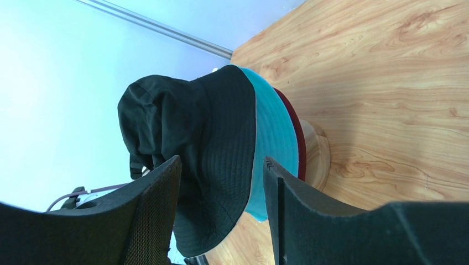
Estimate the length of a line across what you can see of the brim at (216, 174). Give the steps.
Real span ≈ 23.7 cm
Endpoints: (207, 251), (229, 65)
Apparent span = √((229 - 207)² + (251 - 65)²) = 187 px
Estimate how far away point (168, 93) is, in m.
0.26
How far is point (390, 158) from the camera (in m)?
0.27
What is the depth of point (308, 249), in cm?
6.4
